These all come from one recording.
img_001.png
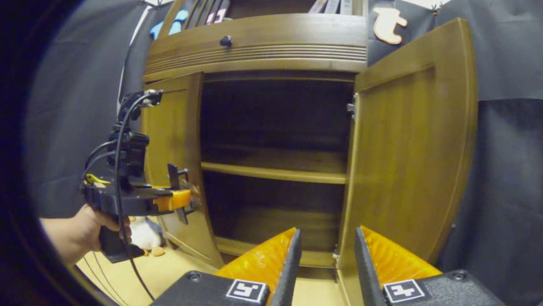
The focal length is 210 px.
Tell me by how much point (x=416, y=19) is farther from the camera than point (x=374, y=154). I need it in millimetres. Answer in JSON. {"result_mm": 450}
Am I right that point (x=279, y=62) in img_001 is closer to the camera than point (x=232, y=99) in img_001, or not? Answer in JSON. {"result": true}
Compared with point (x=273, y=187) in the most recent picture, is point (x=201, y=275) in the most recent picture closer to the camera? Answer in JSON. {"result": true}
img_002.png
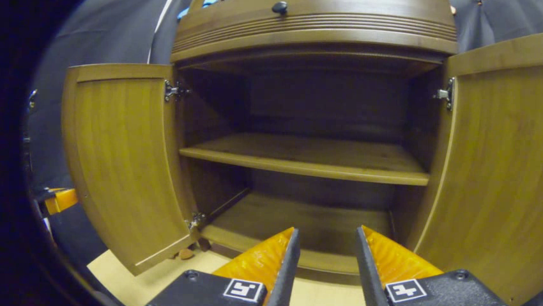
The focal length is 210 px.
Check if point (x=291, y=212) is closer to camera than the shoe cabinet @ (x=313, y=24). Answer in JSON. {"result": false}
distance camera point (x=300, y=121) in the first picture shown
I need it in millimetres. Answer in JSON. {"result_mm": 643}
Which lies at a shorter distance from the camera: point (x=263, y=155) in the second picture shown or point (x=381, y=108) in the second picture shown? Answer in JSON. {"result": "point (x=263, y=155) in the second picture shown"}
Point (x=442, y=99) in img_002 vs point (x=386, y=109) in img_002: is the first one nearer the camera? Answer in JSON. {"result": true}
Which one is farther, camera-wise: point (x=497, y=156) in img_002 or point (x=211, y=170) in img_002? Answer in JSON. {"result": "point (x=211, y=170) in img_002"}
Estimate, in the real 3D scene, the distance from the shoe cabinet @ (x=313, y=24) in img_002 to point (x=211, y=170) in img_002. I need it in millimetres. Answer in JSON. {"result_mm": 483}
